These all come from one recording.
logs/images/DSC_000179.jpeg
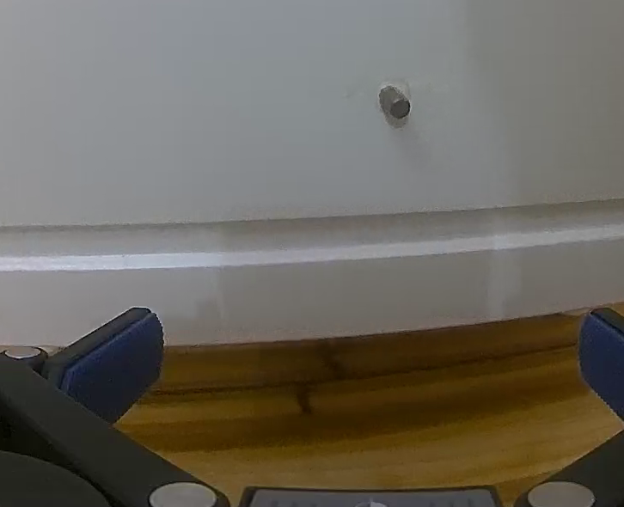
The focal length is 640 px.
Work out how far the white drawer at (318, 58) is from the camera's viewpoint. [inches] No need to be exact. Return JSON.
{"estimate_in": 7}
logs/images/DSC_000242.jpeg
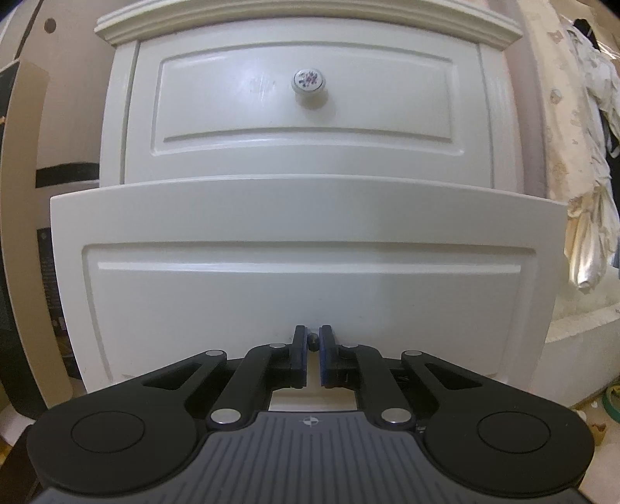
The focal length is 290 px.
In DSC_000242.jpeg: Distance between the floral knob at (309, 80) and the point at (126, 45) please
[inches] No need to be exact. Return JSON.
{"estimate_in": 9}
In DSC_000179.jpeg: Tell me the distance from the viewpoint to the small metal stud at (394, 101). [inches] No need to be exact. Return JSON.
{"estimate_in": 7}
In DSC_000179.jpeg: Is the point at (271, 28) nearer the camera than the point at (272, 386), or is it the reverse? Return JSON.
{"estimate": "point at (271, 28)"}
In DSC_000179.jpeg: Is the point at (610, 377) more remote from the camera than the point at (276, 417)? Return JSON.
{"estimate": false}
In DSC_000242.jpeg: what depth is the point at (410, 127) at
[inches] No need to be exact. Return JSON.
{"estimate_in": 10}
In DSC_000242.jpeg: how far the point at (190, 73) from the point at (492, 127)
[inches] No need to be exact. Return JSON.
{"estimate_in": 13}
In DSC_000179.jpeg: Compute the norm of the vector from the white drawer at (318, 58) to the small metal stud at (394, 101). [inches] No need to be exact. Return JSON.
{"estimate_in": 1}
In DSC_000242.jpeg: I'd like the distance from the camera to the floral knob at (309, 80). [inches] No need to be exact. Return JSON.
{"estimate_in": 9}
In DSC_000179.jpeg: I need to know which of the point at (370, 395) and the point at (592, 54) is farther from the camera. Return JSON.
{"estimate": "point at (370, 395)"}
